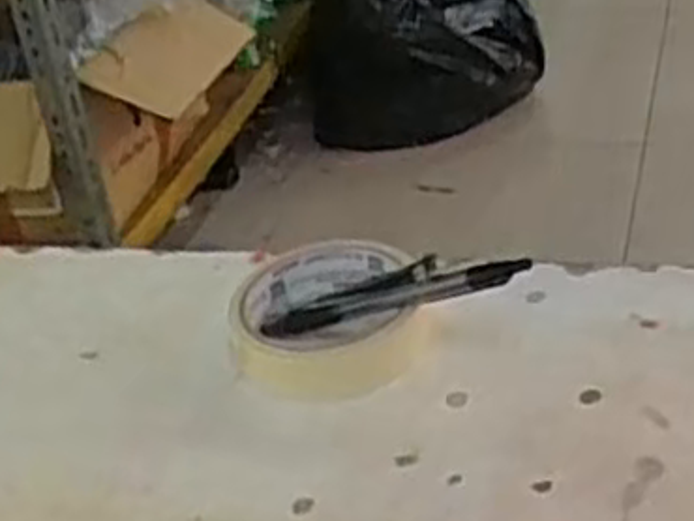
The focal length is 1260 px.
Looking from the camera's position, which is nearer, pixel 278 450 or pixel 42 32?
pixel 278 450

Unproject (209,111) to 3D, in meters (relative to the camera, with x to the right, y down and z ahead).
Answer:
(-0.212, -0.230, 1.946)

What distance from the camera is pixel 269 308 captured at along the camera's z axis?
0.60 m

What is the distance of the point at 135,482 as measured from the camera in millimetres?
529

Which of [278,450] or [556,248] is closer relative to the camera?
[278,450]

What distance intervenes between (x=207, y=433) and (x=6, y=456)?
88 millimetres

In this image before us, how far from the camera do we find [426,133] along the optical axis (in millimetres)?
2225

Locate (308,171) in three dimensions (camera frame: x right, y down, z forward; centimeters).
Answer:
(-6.6, -15.4, 217.4)

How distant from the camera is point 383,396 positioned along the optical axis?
0.55 meters

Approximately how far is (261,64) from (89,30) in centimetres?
43.4

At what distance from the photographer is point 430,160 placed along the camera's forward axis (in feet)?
7.00

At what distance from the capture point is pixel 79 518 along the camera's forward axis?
52.0 centimetres

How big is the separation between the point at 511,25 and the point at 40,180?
923mm

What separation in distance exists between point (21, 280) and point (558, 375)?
0.968 ft

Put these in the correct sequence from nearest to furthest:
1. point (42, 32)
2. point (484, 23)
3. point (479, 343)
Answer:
point (479, 343), point (42, 32), point (484, 23)

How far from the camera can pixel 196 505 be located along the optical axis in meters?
0.51

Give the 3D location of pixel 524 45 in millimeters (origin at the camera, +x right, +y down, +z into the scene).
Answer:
(315, -382, 2210)

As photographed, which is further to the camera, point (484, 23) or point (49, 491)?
point (484, 23)

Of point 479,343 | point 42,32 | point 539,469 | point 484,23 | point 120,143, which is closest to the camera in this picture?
point 539,469

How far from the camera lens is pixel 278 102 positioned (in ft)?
7.32

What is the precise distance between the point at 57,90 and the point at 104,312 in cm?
107.6

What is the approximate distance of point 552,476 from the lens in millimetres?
493

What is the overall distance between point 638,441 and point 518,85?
5.757 ft
